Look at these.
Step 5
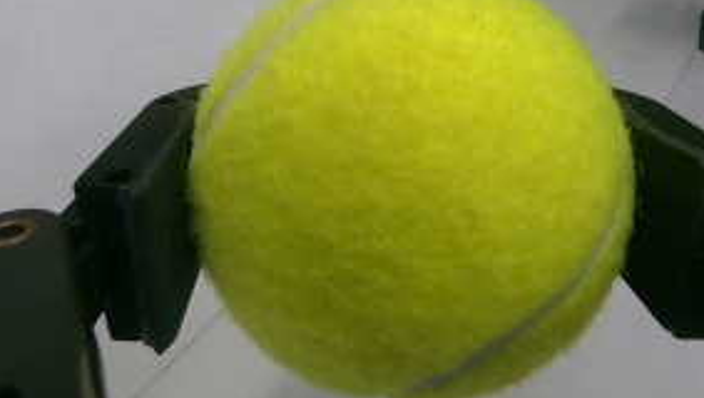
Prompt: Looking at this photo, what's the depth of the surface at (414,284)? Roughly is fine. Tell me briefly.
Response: I'd estimate 0.07 metres.

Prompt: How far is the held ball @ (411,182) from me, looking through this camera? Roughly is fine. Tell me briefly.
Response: The camera is 0.07 metres from the held ball @ (411,182).

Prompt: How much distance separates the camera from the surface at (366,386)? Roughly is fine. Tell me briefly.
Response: I'd say 0.08 metres.

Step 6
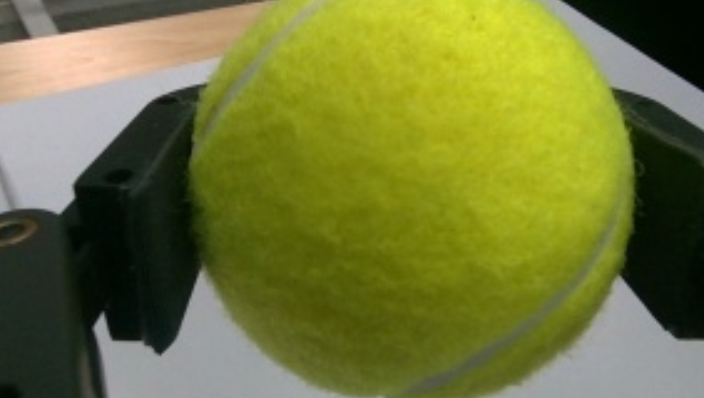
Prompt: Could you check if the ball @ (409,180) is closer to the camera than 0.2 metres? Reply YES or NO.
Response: YES

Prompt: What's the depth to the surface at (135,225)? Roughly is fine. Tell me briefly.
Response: The camera is 0.08 metres from the surface at (135,225).

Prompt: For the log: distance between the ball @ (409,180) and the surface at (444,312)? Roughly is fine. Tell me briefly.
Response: About 0.02 metres.

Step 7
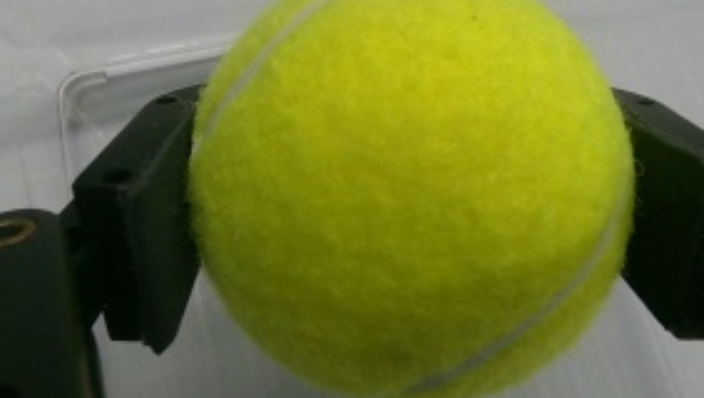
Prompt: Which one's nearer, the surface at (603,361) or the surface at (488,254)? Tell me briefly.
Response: The surface at (488,254) is closer to the camera.

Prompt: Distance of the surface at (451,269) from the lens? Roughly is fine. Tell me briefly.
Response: Maybe 0.07 metres.

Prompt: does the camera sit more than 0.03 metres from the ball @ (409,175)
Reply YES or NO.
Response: YES

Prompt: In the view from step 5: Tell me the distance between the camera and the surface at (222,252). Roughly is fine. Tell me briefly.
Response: That's 0.09 metres.

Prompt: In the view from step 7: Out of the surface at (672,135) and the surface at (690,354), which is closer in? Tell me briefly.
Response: The surface at (672,135) is closer.

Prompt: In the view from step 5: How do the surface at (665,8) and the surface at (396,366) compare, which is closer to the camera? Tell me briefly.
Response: Looks like the surface at (396,366).

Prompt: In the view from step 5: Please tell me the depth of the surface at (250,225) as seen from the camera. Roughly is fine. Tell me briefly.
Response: The surface at (250,225) sits about 0.08 metres away.

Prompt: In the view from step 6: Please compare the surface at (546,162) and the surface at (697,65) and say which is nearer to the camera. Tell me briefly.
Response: The surface at (546,162) is closest.

